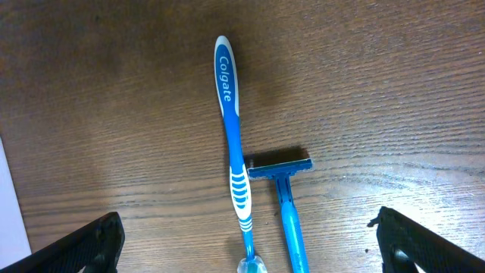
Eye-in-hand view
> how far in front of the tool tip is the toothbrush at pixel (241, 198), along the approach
approximately 0.058 m
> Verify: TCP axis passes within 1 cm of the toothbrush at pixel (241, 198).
no
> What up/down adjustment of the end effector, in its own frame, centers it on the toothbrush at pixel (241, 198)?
down 0.033 m
